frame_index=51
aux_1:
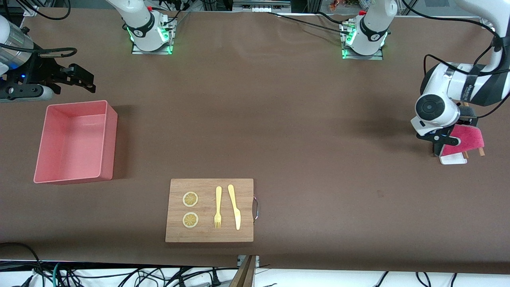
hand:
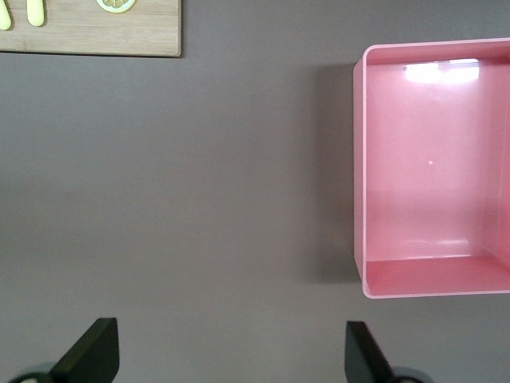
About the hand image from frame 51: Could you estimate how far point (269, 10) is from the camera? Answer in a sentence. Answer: Along the camera's viewing axis, point (269, 10) is 529 mm out.
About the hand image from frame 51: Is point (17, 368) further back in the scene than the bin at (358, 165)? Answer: Yes.
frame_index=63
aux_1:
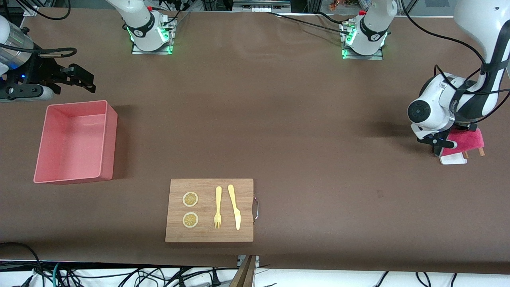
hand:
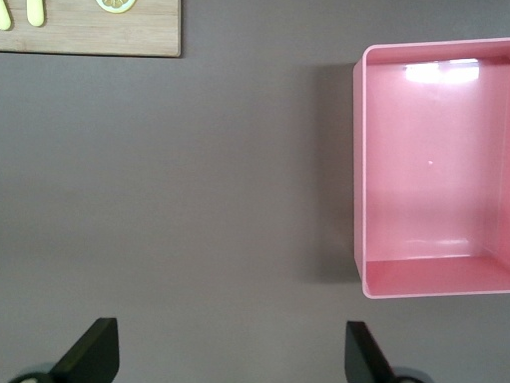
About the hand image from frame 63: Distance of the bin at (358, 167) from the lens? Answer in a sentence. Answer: The bin at (358, 167) is at a depth of 515 mm.
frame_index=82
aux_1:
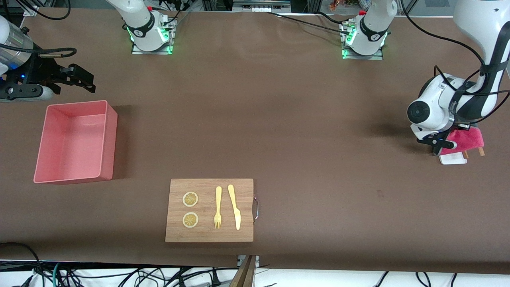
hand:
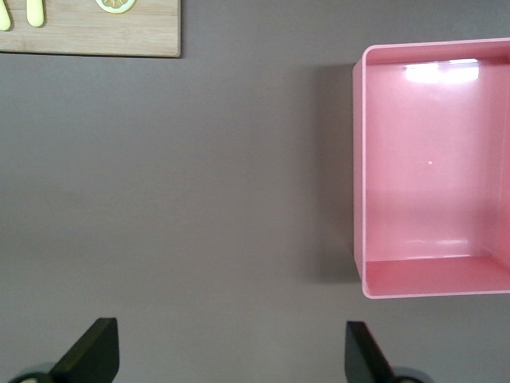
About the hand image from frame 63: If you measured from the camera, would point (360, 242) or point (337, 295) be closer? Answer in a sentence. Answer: Comparing point (360, 242) and point (337, 295), the smaller distance from the camera belongs to point (360, 242).
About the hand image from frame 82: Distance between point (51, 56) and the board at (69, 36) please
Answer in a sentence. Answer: In the real scene, point (51, 56) and the board at (69, 36) are separated by 42 mm, point to point.
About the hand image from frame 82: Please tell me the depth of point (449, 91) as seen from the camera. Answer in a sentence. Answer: The estimated depth of point (449, 91) from the camera is 539 mm.
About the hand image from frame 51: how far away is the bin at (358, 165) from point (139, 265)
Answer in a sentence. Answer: Measured in 3D, the distance from point (139, 265) to the bin at (358, 165) is 374 mm.
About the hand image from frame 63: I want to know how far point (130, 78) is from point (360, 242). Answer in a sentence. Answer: A string stretched from point (130, 78) to point (360, 242) would measure 398 mm.
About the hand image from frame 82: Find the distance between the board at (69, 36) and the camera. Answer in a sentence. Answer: The image puts the board at (69, 36) at a depth of 545 mm.
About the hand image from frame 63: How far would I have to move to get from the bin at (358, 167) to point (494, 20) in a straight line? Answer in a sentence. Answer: distance from the bin at (358, 167) to point (494, 20) is roughly 276 mm
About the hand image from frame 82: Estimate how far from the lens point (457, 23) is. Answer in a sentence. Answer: Point (457, 23) appears at a camera distance of 519 mm.
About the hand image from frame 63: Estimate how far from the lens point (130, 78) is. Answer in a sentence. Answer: The scene depth at point (130, 78) is 559 mm.
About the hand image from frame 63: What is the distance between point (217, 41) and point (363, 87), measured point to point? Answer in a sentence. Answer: The 3D distance between point (217, 41) and point (363, 87) comes to 220 mm.
